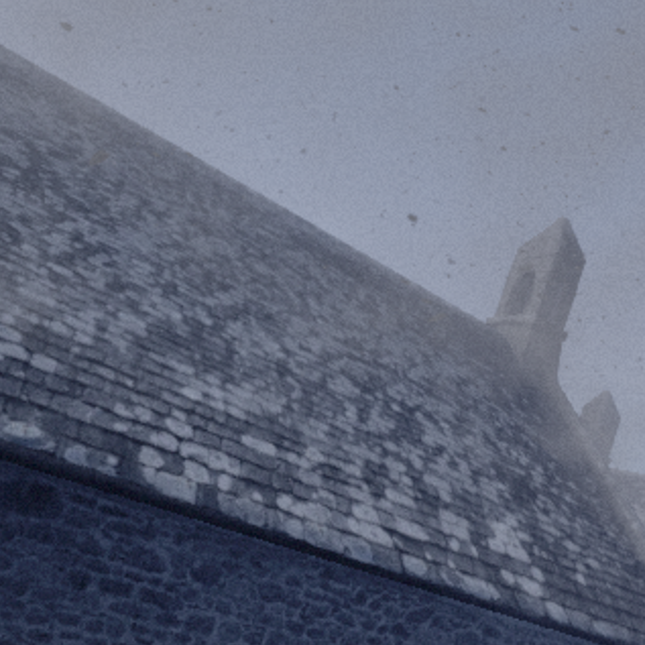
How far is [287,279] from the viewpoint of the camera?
13.0m

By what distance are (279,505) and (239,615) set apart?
141 centimetres

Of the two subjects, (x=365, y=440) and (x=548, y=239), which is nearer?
(x=365, y=440)

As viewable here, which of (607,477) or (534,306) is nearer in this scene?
(607,477)

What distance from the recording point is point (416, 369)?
44.2ft

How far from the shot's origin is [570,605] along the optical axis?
1065 cm

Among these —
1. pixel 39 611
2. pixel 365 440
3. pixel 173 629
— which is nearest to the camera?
pixel 39 611

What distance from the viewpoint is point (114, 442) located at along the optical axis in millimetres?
7449

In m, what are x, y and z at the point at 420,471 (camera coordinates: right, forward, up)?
(1.66, 10.84, -2.54)

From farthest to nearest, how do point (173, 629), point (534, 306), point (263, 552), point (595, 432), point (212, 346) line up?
point (595, 432) > point (534, 306) > point (212, 346) > point (263, 552) > point (173, 629)

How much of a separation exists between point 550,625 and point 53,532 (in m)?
7.67

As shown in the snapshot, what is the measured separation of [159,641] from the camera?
24.2ft

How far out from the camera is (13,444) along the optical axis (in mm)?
6620

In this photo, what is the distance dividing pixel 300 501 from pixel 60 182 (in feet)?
21.3

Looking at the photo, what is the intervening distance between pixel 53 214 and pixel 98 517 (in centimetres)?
495

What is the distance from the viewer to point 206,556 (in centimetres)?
768

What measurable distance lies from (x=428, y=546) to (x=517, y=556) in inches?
87.2

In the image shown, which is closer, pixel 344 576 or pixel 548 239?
pixel 344 576

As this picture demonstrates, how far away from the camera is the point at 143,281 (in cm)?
999

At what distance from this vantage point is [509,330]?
18.4 metres

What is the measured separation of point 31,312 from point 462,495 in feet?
24.4

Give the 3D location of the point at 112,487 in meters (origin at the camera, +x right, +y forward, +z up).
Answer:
(-2.30, 7.06, -1.83)

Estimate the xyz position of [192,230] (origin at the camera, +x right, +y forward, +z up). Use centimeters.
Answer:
(-240, 1217, 164)
